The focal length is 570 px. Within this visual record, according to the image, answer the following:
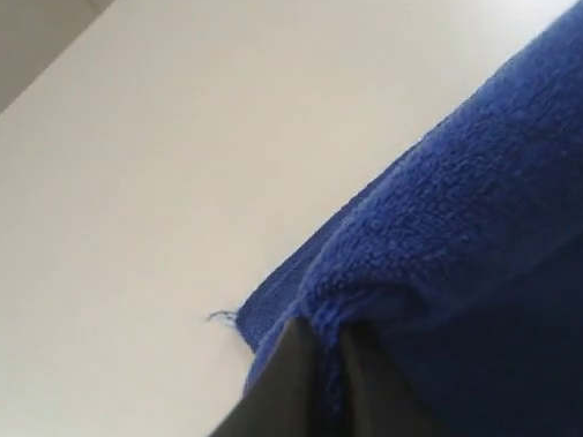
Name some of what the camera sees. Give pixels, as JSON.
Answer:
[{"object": "loose thread", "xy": [221, 316]}, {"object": "fuzzy blue towel", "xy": [529, 223]}]

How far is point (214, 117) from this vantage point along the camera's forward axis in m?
0.331

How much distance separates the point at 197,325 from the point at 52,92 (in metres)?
0.237

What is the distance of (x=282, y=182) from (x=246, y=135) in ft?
0.141

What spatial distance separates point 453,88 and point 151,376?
195mm

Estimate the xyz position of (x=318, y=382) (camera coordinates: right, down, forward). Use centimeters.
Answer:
(0.4, 2.7, 9.3)

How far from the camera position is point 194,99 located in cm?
34.6

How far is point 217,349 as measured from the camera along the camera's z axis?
26.0 centimetres

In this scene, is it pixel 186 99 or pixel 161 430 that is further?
pixel 186 99

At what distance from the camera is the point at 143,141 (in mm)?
348

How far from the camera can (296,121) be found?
30.2 cm

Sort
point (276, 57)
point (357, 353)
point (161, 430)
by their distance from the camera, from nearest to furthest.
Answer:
1. point (357, 353)
2. point (161, 430)
3. point (276, 57)

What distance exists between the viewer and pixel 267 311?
0.833 ft

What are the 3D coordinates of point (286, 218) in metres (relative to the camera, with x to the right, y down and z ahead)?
(-0.002, 0.000, 0.276)

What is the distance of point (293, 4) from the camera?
348 millimetres

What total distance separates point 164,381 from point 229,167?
113 mm

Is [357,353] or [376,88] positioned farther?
[376,88]

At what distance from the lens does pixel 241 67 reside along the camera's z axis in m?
0.341
